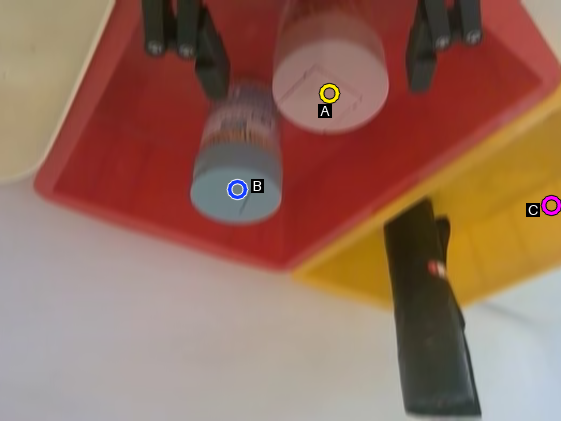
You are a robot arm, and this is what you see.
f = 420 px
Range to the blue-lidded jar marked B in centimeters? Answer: ~22.4 centimetres
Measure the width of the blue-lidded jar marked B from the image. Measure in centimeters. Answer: ~4.4 centimetres
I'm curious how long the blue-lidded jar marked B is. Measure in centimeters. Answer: ~8.2 centimetres
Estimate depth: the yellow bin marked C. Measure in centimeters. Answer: ~36.5 centimetres
